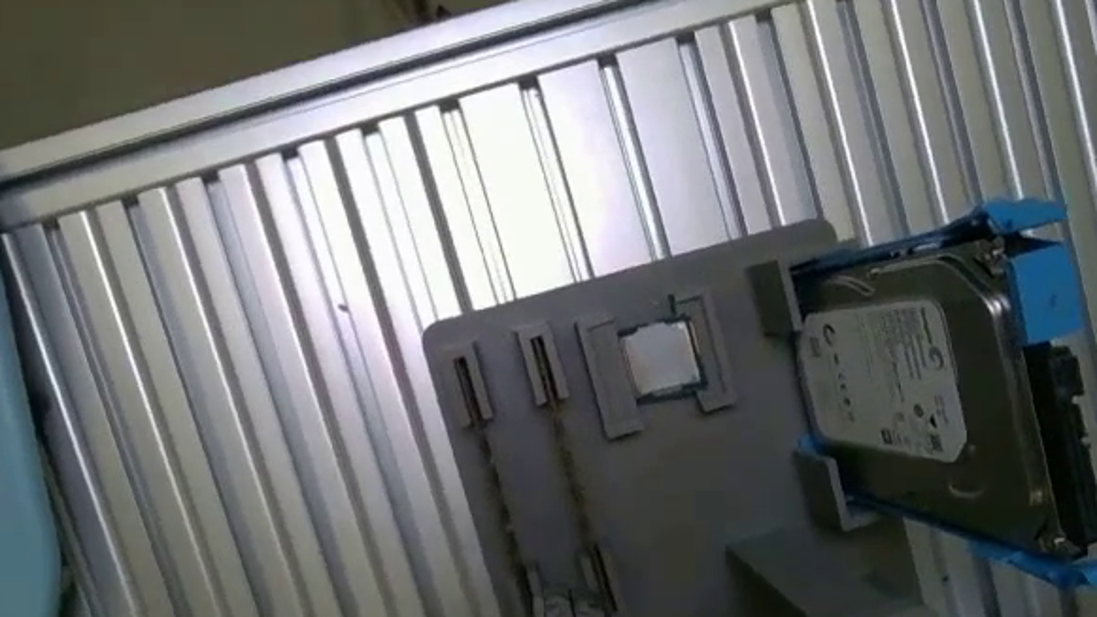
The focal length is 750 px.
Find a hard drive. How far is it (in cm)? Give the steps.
Pixel: (943, 389)
Opposite edges: (928, 236), (963, 530)
Size in the image = √((963 - 928)² + (530 - 236)²) = 296 px
Real size ≈ 10.5 cm
Depth = focal length · real size / size in the image = 750 · 10.5 / 296 = 26.6 cm
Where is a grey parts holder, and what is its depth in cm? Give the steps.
Pixel: (624, 408)
Opposite edges: (476, 520), (805, 433)
Size in the image = √((805 - 476)² + (520 - 433)²) = 340 px
Real size ≈ 16.7 cm
Depth = focal length · real size / size in the image = 750 · 16.7 / 340 = 36.8 cm
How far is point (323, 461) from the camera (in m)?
0.368
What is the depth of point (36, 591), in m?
0.338
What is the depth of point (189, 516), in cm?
36.9
